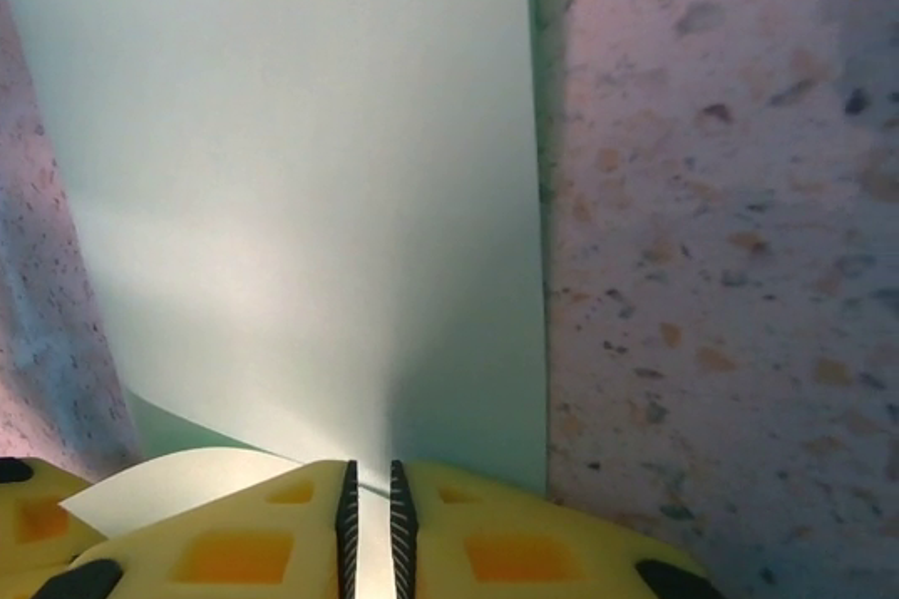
| TCP correction for the paper at (275, 42) | left: 0.01 m; up: 0.06 m |
| depth reading for the paper at (275, 42) | 0.09 m |
